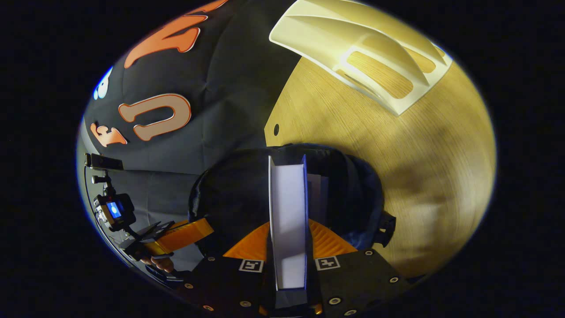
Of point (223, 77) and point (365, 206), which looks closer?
point (365, 206)

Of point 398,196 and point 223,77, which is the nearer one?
point 398,196

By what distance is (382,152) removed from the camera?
7.12 inches

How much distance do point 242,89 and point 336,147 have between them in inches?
16.60

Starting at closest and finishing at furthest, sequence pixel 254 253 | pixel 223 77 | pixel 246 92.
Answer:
pixel 254 253 → pixel 223 77 → pixel 246 92

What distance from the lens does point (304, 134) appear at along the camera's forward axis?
39.1 centimetres

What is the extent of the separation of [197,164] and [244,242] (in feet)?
2.54

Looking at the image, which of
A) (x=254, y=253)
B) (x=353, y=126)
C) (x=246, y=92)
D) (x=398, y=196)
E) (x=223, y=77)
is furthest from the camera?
(x=246, y=92)

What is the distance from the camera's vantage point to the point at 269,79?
0.46 m

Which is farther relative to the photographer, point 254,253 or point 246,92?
point 246,92

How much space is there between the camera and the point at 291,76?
0.46m

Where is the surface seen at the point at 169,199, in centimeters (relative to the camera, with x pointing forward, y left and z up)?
(70.8, 76.7, -28.7)

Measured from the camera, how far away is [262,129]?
729 mm

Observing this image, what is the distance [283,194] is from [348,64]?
0.31 meters

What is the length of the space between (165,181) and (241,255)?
87.9 cm

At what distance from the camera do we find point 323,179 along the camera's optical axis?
0.22 metres

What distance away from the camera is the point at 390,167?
16.8 centimetres

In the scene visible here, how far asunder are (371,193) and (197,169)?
0.85m

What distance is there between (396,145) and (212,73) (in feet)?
1.73

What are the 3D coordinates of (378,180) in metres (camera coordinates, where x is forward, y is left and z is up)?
(0.177, -0.140, -0.031)

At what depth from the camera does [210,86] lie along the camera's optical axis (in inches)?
15.24

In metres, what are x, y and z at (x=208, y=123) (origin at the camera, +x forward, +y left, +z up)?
(0.547, 0.330, 0.191)

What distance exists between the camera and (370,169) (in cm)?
18.9
